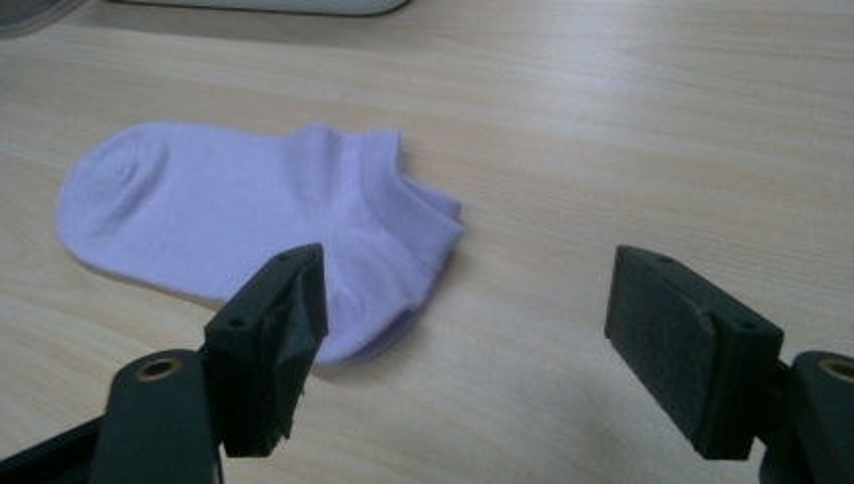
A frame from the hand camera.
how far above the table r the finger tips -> about 3.8 centimetres
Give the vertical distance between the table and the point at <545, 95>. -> about 0.0 centimetres
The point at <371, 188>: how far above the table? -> about 1.5 centimetres
